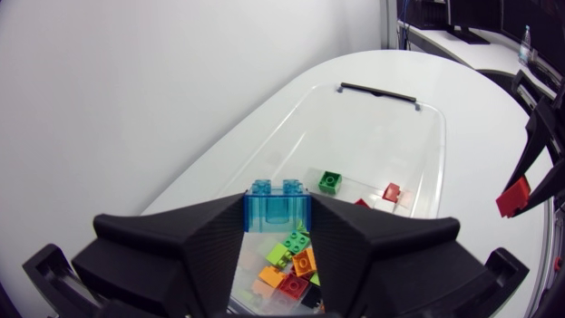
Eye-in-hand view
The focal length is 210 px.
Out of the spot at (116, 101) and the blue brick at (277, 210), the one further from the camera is the spot at (116, 101).
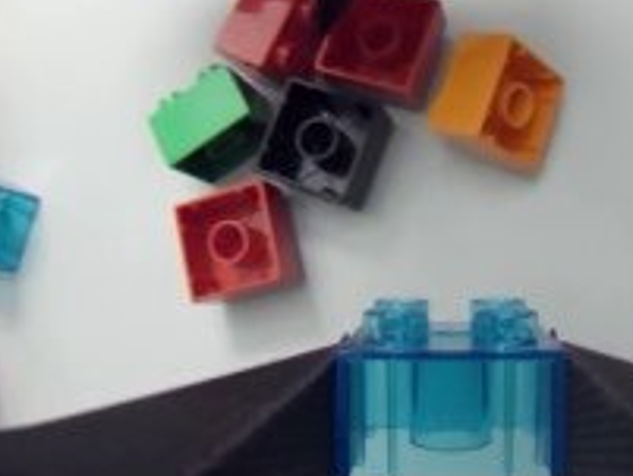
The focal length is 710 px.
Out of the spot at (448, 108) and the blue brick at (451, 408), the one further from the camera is the spot at (448, 108).
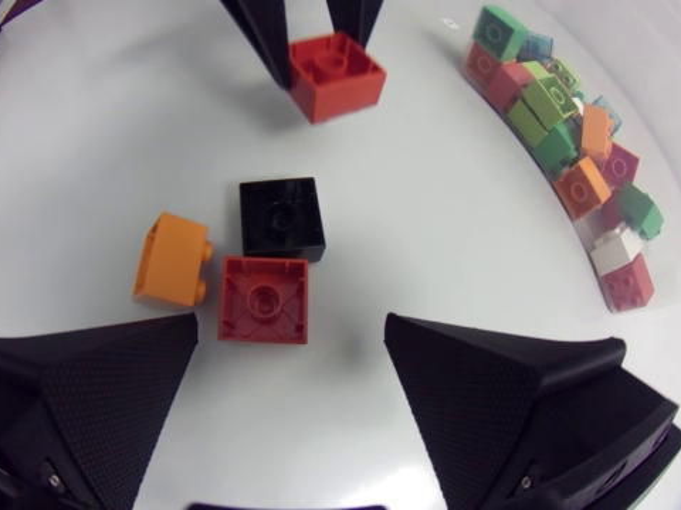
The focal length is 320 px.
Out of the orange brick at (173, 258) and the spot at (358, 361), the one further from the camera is the spot at (358, 361).
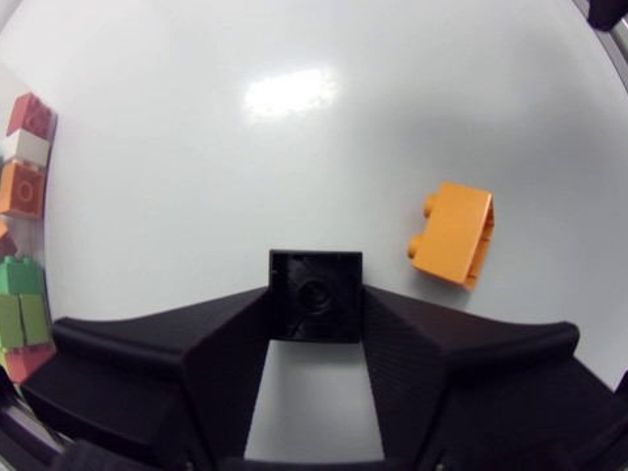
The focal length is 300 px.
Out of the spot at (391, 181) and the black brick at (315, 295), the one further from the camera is the spot at (391, 181).
